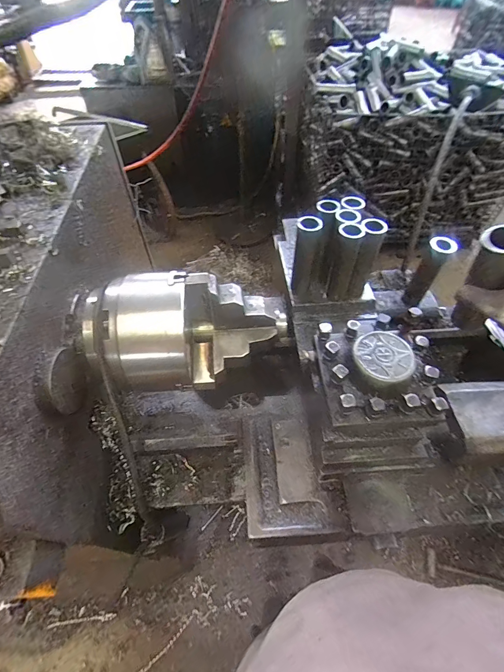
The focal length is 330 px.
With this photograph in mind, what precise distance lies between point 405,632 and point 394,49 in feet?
7.279

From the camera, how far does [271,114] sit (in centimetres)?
193.6

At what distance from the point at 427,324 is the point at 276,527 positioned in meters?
0.573

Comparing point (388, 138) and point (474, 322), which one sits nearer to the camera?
point (474, 322)

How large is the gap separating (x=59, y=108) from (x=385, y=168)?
2.063 metres

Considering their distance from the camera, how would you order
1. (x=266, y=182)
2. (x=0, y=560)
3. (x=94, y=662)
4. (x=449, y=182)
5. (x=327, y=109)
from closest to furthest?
(x=0, y=560), (x=94, y=662), (x=327, y=109), (x=449, y=182), (x=266, y=182)

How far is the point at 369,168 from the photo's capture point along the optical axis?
1.697m

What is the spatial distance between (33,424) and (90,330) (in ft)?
0.494

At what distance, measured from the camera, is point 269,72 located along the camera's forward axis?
179.2 cm

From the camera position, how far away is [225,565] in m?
1.196

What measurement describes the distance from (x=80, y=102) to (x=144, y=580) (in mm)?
2509

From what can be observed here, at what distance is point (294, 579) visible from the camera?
3.904 ft

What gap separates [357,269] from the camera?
684 millimetres

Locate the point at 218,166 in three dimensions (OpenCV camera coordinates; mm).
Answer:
(-225, -1114, 2209)

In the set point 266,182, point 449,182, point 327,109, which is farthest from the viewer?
point 266,182

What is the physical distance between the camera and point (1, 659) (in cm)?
112.1

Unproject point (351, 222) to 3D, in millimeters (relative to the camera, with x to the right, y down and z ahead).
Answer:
(185, -210, 625)

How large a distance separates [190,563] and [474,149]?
223.7cm

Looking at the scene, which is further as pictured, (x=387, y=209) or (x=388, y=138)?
(x=387, y=209)

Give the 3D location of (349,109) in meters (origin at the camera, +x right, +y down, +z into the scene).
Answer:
(0.451, -1.045, 1.551)

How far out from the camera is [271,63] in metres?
1.764

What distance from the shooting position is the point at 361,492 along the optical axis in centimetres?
53.2
